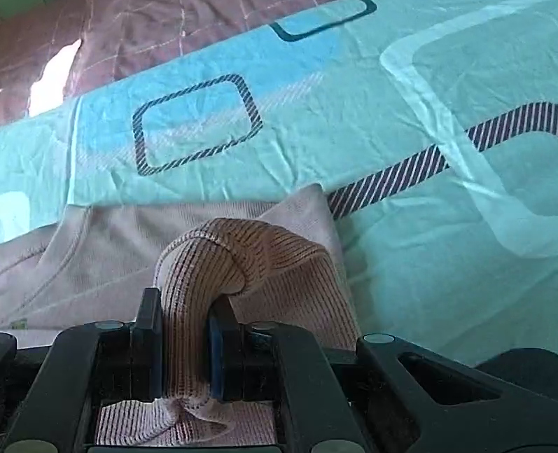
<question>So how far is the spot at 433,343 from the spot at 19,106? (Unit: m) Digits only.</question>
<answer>1.18</answer>
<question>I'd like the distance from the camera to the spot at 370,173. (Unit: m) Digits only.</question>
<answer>0.35</answer>
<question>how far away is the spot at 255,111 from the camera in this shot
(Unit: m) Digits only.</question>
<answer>0.42</answer>
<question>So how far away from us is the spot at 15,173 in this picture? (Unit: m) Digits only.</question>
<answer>0.45</answer>
